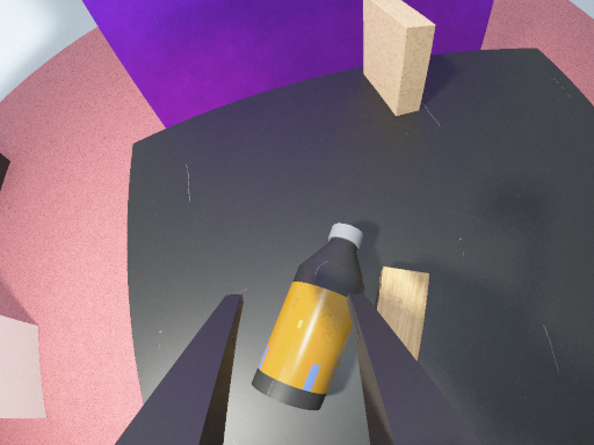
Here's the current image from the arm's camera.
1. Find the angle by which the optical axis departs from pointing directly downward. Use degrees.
26
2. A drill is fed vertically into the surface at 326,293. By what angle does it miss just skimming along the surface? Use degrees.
82
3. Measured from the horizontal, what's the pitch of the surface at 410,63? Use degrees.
90
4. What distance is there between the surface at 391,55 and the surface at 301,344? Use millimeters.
323
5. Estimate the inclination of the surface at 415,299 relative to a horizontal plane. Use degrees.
0
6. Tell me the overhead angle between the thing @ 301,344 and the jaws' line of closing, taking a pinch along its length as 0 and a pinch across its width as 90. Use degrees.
68
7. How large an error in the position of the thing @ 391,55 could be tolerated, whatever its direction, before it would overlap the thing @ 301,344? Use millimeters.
192
